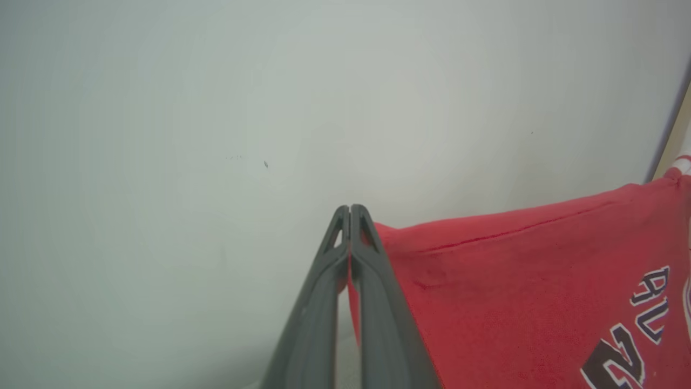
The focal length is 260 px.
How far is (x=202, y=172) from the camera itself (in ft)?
1.071

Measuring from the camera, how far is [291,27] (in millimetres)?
316

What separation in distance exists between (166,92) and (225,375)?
0.437 metres

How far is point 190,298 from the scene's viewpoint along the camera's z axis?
36.7cm

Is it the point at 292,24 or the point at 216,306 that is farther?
the point at 216,306

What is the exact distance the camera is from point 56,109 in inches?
9.74

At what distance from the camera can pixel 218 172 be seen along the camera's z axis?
1.100ft

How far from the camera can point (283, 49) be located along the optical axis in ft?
1.055

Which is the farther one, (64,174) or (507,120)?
(507,120)

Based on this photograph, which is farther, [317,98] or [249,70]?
[317,98]

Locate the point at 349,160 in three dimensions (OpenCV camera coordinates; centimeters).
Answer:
(0.4, -7.2, 41.4)

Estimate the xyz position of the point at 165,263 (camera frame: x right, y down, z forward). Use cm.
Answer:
(-23.7, 7.5, 33.8)

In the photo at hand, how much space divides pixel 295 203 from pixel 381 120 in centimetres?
18.9

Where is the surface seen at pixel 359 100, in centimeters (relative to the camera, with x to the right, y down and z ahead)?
(2.0, -15.8, 38.9)

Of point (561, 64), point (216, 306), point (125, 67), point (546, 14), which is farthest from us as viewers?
point (561, 64)

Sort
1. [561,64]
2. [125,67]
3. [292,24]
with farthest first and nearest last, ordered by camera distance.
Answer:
1. [561,64]
2. [292,24]
3. [125,67]

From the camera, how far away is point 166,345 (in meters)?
0.371

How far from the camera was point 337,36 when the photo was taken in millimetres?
343

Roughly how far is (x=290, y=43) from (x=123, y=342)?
1.482 ft

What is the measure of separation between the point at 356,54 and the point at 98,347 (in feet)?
1.722

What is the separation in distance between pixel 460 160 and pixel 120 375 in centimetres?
66.3

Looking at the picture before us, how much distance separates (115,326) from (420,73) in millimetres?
571

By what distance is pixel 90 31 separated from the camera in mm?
242
